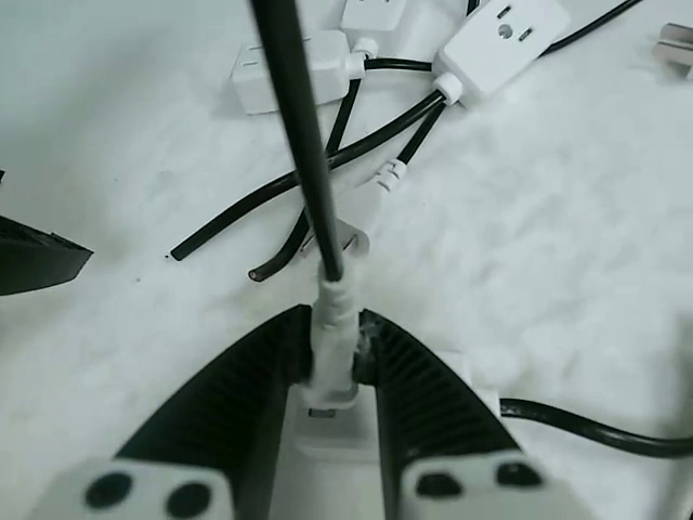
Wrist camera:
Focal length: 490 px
closer one? the small white plug at (330, 356) / point (324, 50)
The small white plug at (330, 356) is the nearer one.
Has the white plug block at (329, 69) got more than 50 centimeters of space between it and the camera? Return a boolean.
False
Depth to the small pale plug at (364, 222), please.
That's 17.6 centimeters.
Depth ordering question: point (525, 398) in front of the white outlet socket at (504, 38) relative to the camera? Return a boolean.
True
distance camera point (514, 324)
Roughly 15.5 centimeters.
Depth reading at point (470, 403)?
Point (470, 403) sits about 9.7 centimeters away.
Could you check if point (554, 489) is closer to the camera than 5.8 centimeters? Return a boolean.
False
From where this photo was taken, how far away is point (237, 265)?
The depth is 18.0 centimeters.
